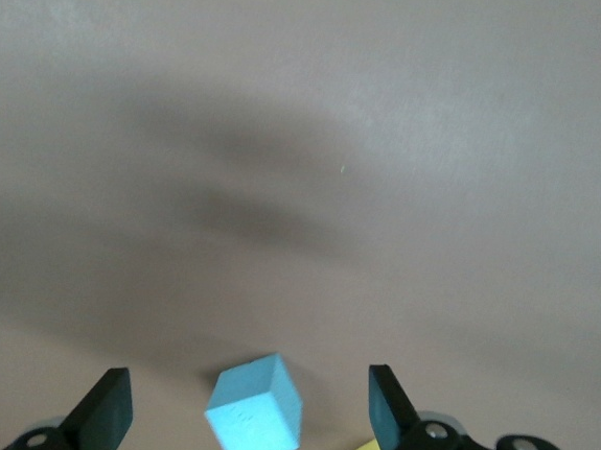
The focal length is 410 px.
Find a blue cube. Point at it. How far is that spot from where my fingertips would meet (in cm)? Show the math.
Where the fingertips would meet: pixel (250, 371), depth ~ 16.4 cm
Blue cube: pixel (255, 407), depth ~ 32.9 cm
Ahead = object depth - fingertip depth = 32.9 - 16.4 = 16.5 cm
Right of the fingertips ~ -0.7 cm
Down from the fingertips ~ 9.1 cm
Straight-line distance = sqrt(ahead**2 + right**2 + down**2) = sqrt(16.5**2 + (-0.7)**2 + 9.1**2) = 18.9 cm
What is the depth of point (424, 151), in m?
0.317
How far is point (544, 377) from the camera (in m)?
0.348
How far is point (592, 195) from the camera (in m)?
0.308
